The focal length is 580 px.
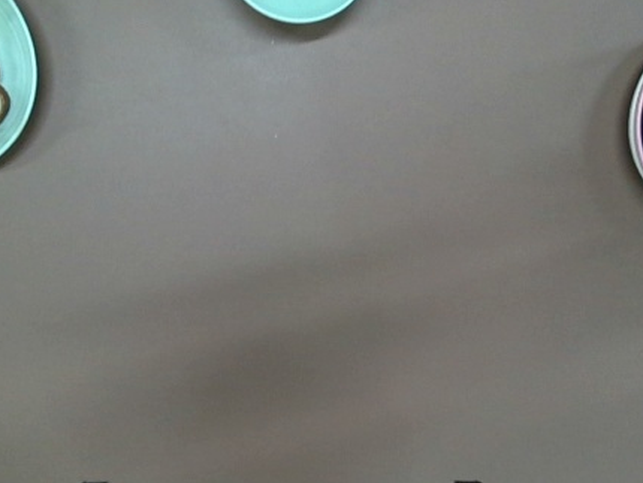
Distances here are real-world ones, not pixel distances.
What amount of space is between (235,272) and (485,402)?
30.9 centimetres

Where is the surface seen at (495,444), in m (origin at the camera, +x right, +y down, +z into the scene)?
(0.196, 0.229, 0.639)

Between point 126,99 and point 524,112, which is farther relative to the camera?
point 524,112

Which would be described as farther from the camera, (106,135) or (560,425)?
(560,425)

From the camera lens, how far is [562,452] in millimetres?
650

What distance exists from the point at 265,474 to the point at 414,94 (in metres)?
0.426

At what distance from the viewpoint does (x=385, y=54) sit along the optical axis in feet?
1.848

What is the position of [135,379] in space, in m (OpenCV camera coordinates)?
(-0.191, 0.141, 0.585)

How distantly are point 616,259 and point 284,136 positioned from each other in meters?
0.376

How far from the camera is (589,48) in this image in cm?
58.3

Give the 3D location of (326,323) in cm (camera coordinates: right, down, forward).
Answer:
(0.5, 8.6, 59.7)

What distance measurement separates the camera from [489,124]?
1.916 ft

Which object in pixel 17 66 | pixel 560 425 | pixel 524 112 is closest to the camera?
pixel 17 66

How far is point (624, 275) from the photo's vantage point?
0.624m

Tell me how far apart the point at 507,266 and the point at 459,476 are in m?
0.244

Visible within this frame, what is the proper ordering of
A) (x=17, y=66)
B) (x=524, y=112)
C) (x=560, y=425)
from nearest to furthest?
(x=17, y=66), (x=524, y=112), (x=560, y=425)

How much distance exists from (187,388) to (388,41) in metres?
0.398

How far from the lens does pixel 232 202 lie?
0.569m

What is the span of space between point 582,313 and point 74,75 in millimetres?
567

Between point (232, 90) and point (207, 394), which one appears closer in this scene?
point (232, 90)

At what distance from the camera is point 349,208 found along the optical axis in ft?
1.908

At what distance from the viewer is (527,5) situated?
22.43 inches

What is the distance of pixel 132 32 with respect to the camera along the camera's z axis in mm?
537
